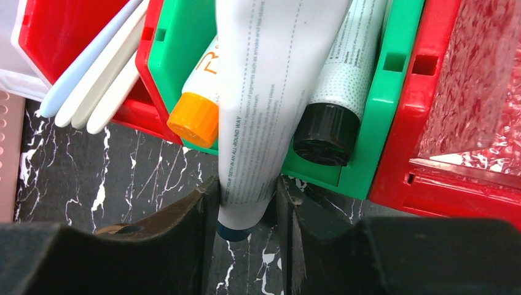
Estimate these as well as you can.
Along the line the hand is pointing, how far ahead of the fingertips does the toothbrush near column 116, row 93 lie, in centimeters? 6.5 cm
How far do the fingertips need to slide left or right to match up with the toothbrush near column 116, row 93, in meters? 0.091 m left
